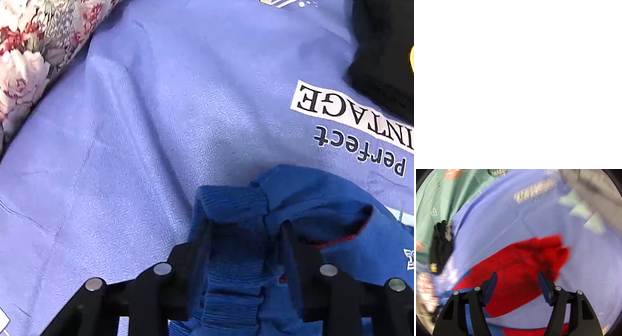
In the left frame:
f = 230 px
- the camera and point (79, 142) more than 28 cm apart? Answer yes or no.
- no
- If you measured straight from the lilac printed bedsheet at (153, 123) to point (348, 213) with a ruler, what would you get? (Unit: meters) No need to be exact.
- 0.17 m
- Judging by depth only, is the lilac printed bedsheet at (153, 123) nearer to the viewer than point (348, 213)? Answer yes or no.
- no
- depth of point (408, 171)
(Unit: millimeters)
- 166 mm
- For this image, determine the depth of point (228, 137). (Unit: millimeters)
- 191 mm
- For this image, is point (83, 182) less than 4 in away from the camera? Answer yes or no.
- no
